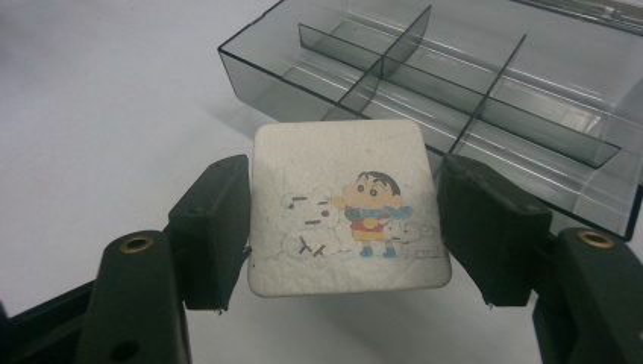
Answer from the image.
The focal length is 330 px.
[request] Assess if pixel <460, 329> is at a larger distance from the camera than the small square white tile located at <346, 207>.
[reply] Yes.
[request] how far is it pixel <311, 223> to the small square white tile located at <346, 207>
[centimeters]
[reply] It's about 1.0 cm.
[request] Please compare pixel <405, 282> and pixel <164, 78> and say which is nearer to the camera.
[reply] Should be pixel <405, 282>.
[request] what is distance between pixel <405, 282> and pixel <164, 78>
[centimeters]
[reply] I'd say 21.2 cm.
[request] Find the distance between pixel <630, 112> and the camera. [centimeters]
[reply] Roughly 16.1 cm.
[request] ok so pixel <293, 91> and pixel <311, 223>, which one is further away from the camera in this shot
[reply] Pixel <293, 91> lies farther out.
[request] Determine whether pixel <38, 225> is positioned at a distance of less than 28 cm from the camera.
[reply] Yes.
